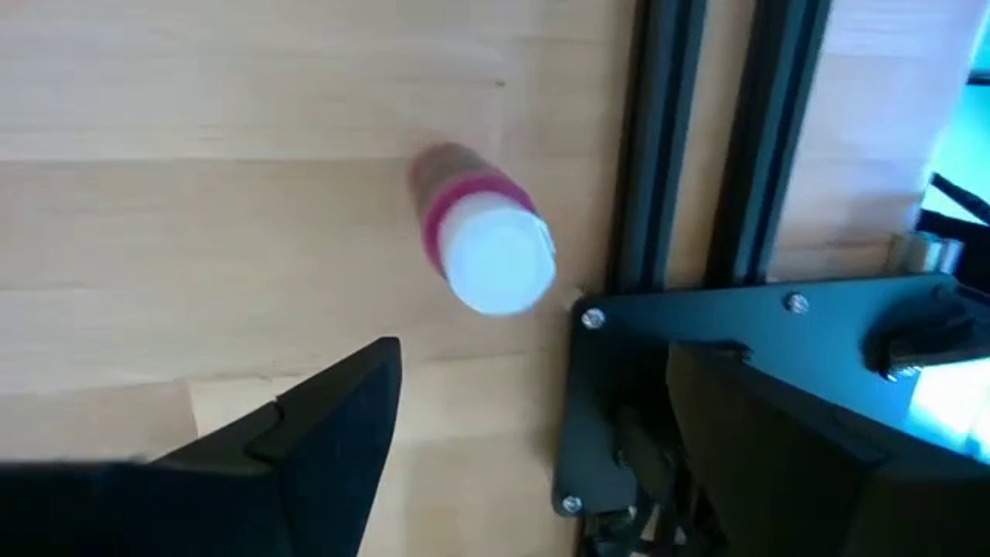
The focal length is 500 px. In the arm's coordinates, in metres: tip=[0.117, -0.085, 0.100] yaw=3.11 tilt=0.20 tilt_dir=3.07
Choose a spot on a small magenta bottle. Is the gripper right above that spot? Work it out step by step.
Small magenta bottle: pixel (486, 232)
Going straight down, the gripper lands at: (520, 322)
Error right in the picture ≈ -0.009 m
Error up in the picture ≈ 0.024 m
Picture right, in the arm's axes = (cos(yaw), sin(yaw)) = (cos(3.11), sin(3.11)) = (-1.000, 0.032)
Picture up, in the arm's axes = (-sin(yaw), cos(yaw)) = (-0.032, -1.000)
Move = error right * picture right + error up * picture up = -0.009 * (-1.000, 0.032) + 0.024 * (-0.032, -1.000) = (0.008, -0.024) m
Target = tip + move = (0.117, -0.085) + (0.008, -0.024) = (0.125, -0.109) m
Distance to move = sqrt(0.008^2 + (-0.024)^2) = 0.025 m
Lined up (within 0.02 m)? 0.025 >= 0.02, so no
